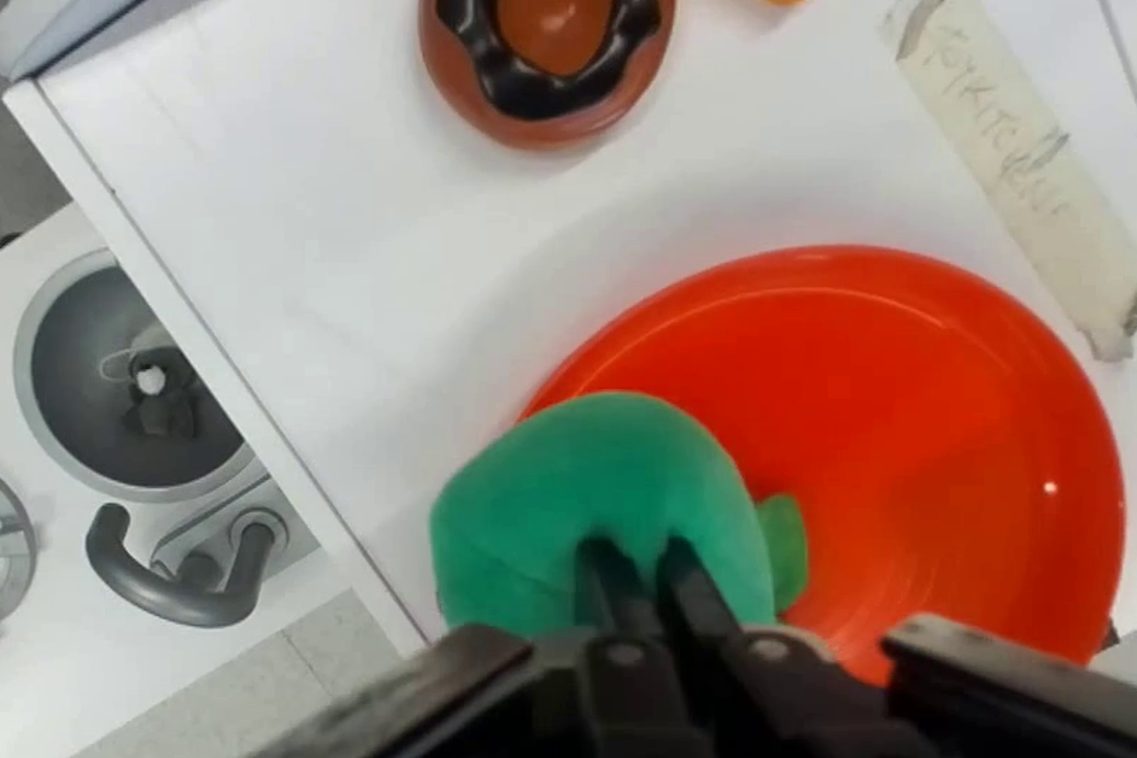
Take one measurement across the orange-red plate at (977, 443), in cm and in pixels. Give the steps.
Real size ≈ 8.3 cm
Edge pixels: (803, 536), (999, 289)
Size in the image = sqrt((999 - 803)^2 + (536 - 289)^2) = 315 px
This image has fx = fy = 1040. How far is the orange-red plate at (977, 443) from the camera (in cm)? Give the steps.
Distance from the camera = focal length * real size / size in the image = 1040 * 8.3 / 315 = 27.4 cm
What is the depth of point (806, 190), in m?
0.275
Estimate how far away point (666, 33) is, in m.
0.242
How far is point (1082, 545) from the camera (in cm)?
29.6
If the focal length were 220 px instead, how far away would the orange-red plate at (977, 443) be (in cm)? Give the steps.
Distance from the camera = focal length * real size / size in the image = 220 * 8.3 / 315 = 5.8 cm
